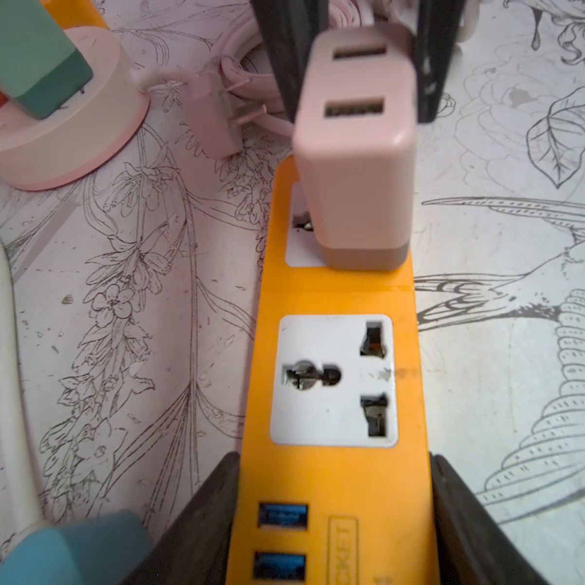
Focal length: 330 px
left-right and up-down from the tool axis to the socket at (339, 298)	right 0.1 cm, then up 4.1 cm
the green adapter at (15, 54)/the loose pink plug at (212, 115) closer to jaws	the loose pink plug
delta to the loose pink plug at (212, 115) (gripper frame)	left 5.9 cm, then up 8.5 cm, then forward 11.4 cm
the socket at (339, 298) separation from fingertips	4.7 cm
